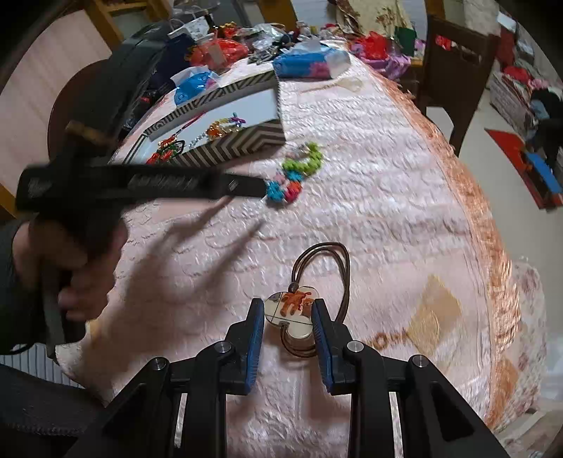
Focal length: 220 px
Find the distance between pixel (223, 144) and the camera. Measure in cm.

Roughly 22.6 cm from the viewpoint.

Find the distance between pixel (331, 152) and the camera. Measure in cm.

Roughly 20.7 cm from the viewpoint.

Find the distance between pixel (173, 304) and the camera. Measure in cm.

Roughly 18.0 cm from the viewpoint.

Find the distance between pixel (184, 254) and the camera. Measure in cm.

Roughly 20.2 cm from the viewpoint.

